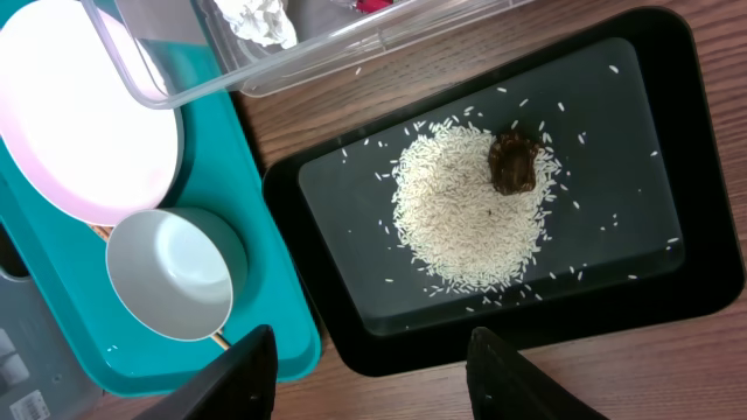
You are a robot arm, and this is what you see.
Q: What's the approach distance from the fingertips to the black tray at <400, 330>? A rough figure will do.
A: 7 inches or so.
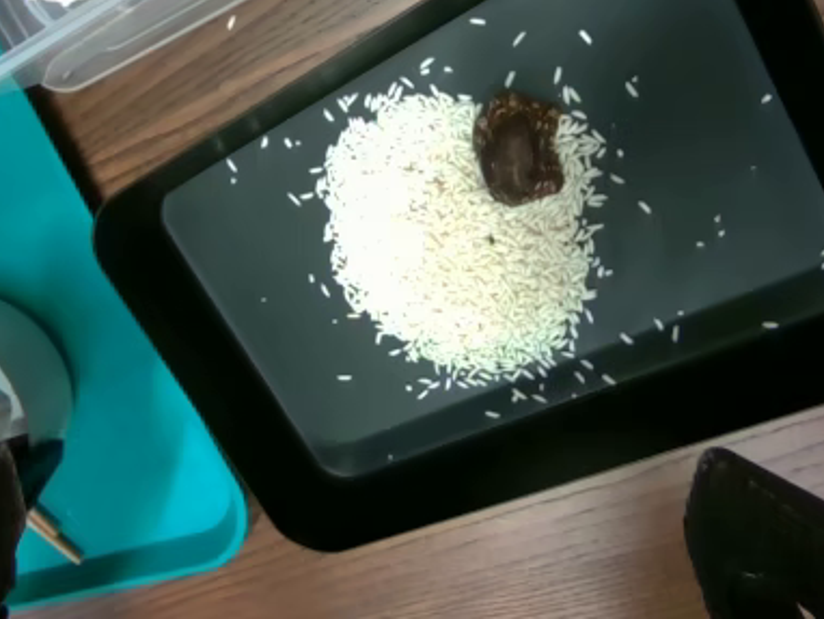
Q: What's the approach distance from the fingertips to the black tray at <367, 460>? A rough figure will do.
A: 8 inches or so.
